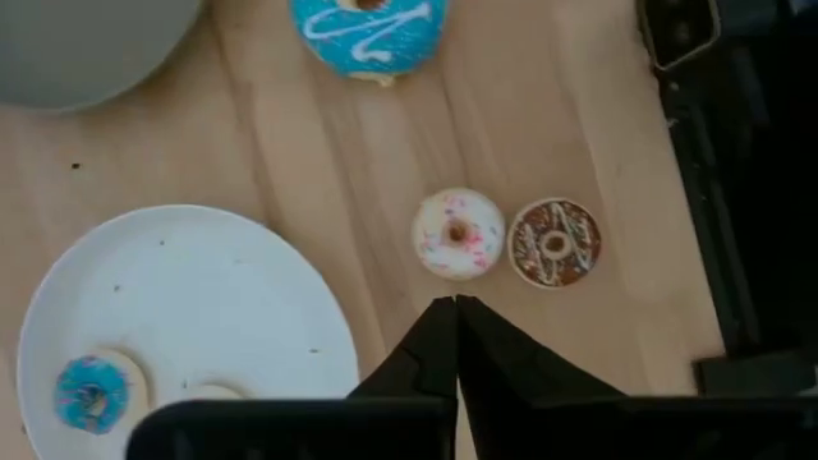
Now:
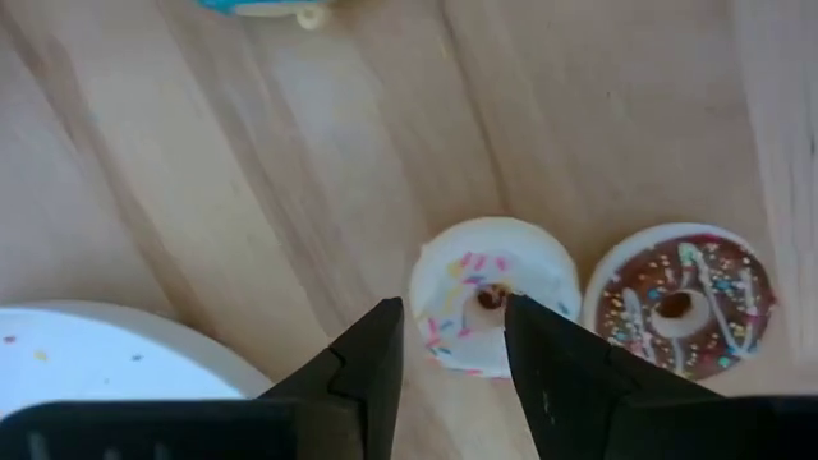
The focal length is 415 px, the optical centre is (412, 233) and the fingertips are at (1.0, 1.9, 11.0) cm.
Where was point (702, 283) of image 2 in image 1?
[564, 225]
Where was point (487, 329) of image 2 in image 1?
[453, 246]
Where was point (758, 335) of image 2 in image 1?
[594, 256]
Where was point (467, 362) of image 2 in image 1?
[441, 260]
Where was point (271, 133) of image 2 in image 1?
[351, 137]
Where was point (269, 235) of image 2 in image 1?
[336, 192]
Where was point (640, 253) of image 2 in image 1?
[534, 208]
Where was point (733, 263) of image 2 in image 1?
[577, 214]
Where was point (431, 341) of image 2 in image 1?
[424, 243]
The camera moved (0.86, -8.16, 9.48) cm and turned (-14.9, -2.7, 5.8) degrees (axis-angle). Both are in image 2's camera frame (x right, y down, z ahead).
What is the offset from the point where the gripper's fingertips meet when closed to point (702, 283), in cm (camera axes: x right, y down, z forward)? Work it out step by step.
Same point in image 1: (564, 225)
Lens distortion: small
With the camera's turn undone = (564, 225) rotated by (14.9, 2.7, -5.8) degrees = (587, 95)
Parallax in y = 95 - 283 = -188 px
Pixels from centre = 95 - 233 = -138 px
Depth = (focal length · move down - pixels from centre · move ahead) / parallax = (415 · (-8.16) - (-138) · 9.48) / (-188) = (-3386.4 - (-1308.24)) / (-188) = -2078.16 / (-188) = 11.1 cm
Right of the camera = (x - centre x) · depth / focal length = (702 - 412) · 11.1 / 415 = 7.8 cm
Down from the camera = (y - centre y) · depth / focal length = (283 - 233) · 11.1 / 415 = 1.3 cm
Offset = (right, down, depth) - fingertips = (7.8, 1.3, 11.1) - (1.0, 1.9, 11.0) = (6.8, -0.6, 0.1) cm
Between the fingers? no
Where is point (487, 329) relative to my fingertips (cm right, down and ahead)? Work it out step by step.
Same point in image 1: (453, 246)
Lens distortion: small
With the camera's turn undone = (453, 246) rotated by (14.9, 2.7, -5.8) degrees = (470, 131)
Parallax in y = 131 - 329 = -198 px
Pixels from centre = 131 - 233 = -102 px
Depth = (focal length · move down - pixels from centre · move ahead) / parallax = (415 · (-8.16) - (-102) · 9.48) / (-198) = (-3386.4 - (-966.96)) / (-198) = -2419.44 / (-198) = 12.2 cm
Right of the camera = (x - centre x) · depth / focal length = (487 - 412) · 12.2 / 415 = 2.2 cm
Down from the camera = (y - centre y) · depth / focal length = (329 - 233) · 12.2 / 415 = 2.8 cm
Offset = (right, down, depth) - fingertips = (2.2, 2.8, 12.2) - (1.0, 1.9, 11.0) = (1.2, 0.9, 1.2) cm
Between the fingers? maybe
